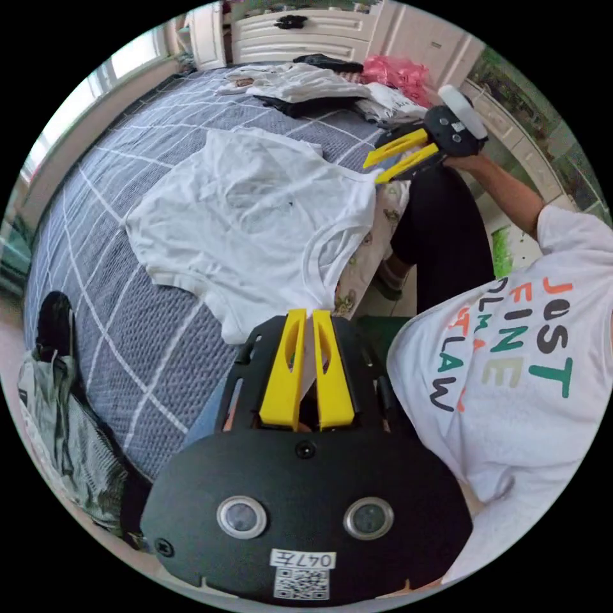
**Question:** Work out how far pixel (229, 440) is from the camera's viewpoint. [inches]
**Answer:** About 1.8 inches from the camera.

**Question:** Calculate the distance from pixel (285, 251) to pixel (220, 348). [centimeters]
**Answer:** It's about 15.2 centimeters.

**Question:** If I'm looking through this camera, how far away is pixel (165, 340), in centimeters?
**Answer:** Pixel (165, 340) sits about 19.6 centimeters away.

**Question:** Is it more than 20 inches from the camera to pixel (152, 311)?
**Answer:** nope

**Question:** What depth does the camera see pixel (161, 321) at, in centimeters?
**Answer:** Roughly 20.0 centimeters.

